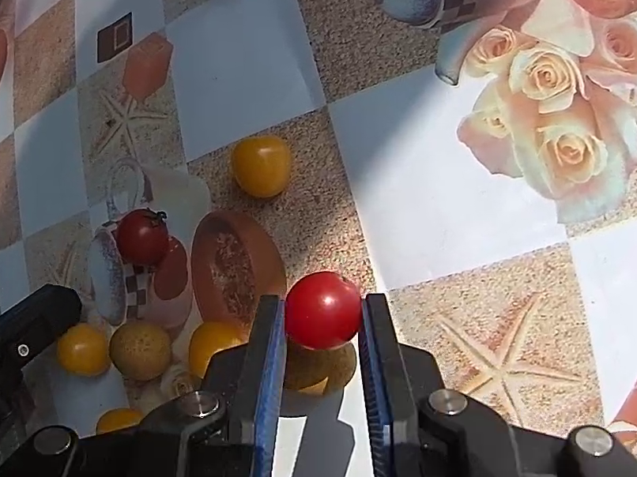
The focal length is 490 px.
[INFO] the red cherry tomato @ (324, 303) aperture needed (cm): 1.8
[INFO] object width the yellow tomato @ (258, 160) (cm): 2.0
[INFO] farther item, the yellow tomato @ (258, 160) vs the red cherry tomato @ (324, 303): yellow tomato
